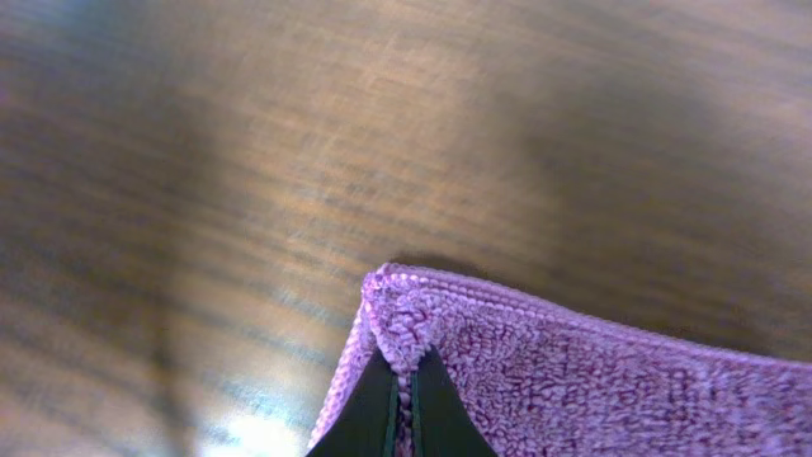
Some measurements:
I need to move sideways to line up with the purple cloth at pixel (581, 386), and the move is 49 millimetres to the right.
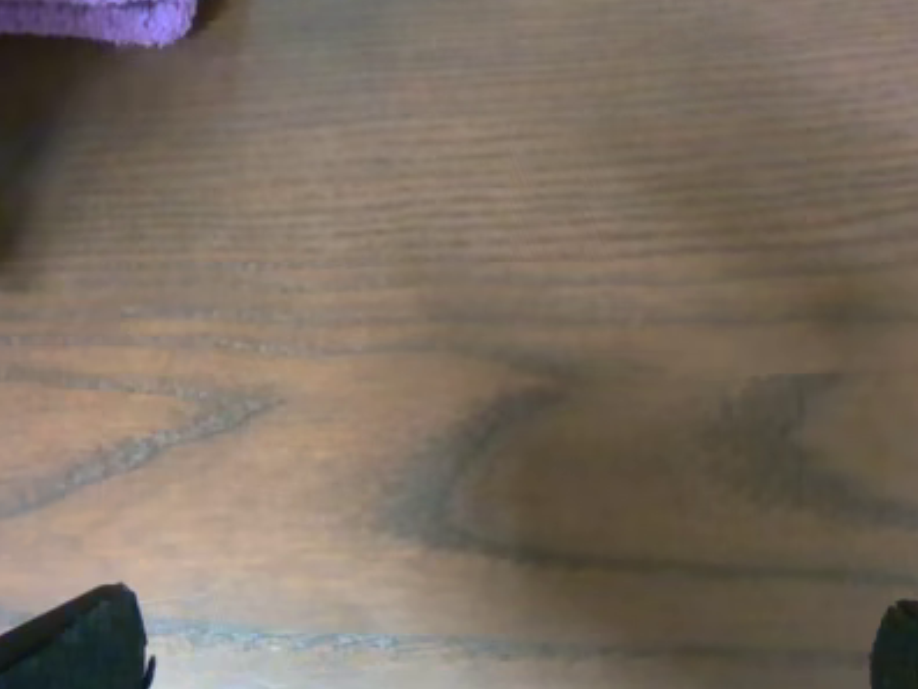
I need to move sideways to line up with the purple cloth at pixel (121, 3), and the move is 119 millimetres to the left.
